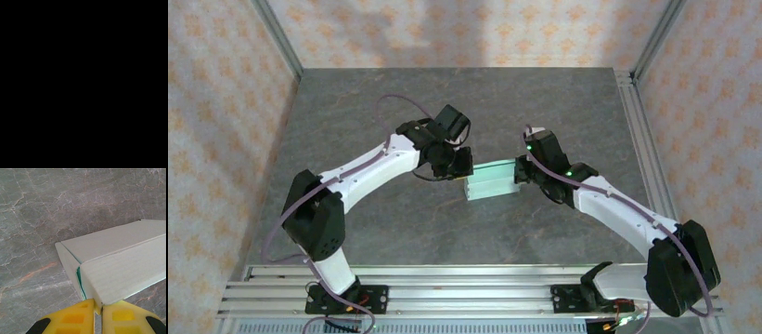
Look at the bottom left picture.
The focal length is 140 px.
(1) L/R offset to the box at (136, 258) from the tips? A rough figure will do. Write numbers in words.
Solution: Right by twenty-nine millimetres.
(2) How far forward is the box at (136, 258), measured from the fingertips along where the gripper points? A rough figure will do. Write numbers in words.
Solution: Twenty-three millimetres.
